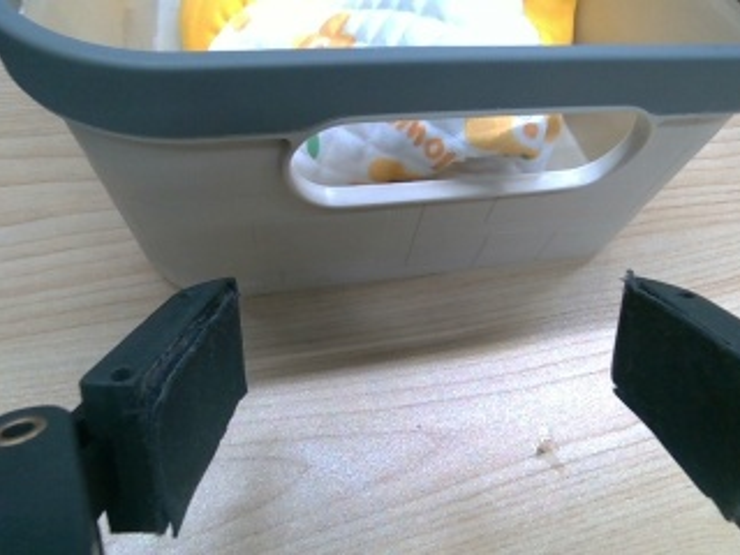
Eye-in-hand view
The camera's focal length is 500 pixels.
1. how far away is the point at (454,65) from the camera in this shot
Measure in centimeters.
9.2cm
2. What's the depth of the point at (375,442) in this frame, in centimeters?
14.3cm
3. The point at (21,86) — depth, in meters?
0.094m
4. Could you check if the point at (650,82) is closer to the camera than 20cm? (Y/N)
Y
